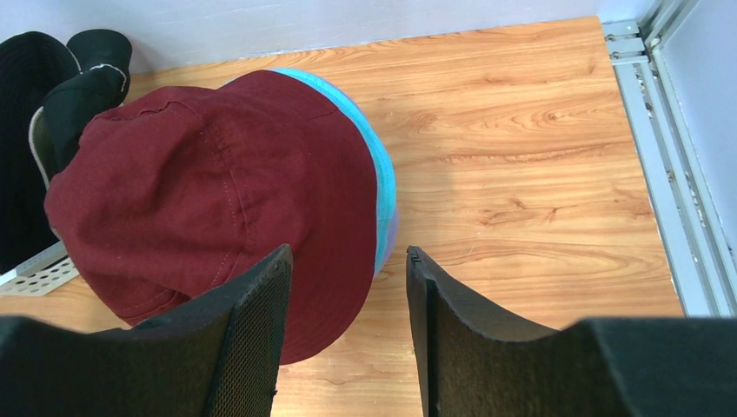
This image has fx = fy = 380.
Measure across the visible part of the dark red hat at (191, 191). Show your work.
Physical size ≈ 22.7 cm
Endpoints: (72, 160), (392, 244)
Apparent size = √((392 − 72)² + (244 − 160)²) = 331 px
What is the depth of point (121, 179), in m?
0.19
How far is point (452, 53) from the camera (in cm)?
51.6
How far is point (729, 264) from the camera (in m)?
0.41
